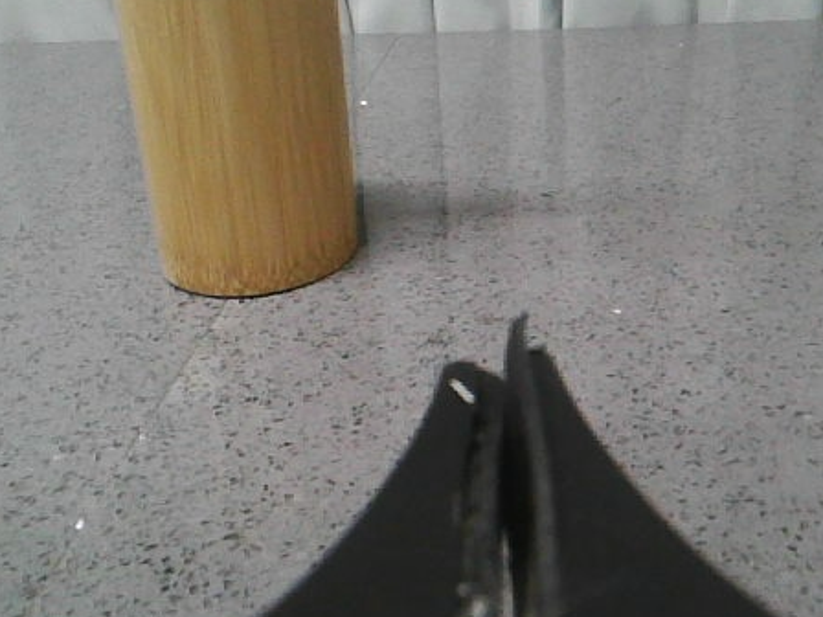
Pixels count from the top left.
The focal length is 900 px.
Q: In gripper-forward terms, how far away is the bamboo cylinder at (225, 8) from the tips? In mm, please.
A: 212 mm
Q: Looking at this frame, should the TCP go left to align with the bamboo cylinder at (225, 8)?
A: Yes
